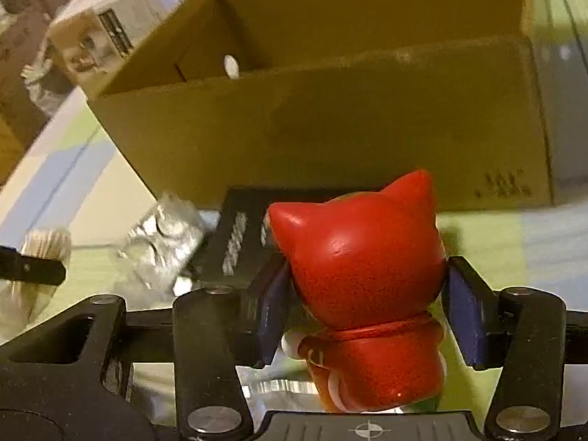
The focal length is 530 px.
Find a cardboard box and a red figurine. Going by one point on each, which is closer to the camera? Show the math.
Cardboard box: pixel (382, 57), depth ≈ 28.0 cm
Red figurine: pixel (367, 259), depth ≈ 12.0 cm
Comparison: 12.0 < 28.0
Answer: red figurine
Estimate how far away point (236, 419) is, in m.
0.058
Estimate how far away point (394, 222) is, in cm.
12.5
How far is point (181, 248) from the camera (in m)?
0.377
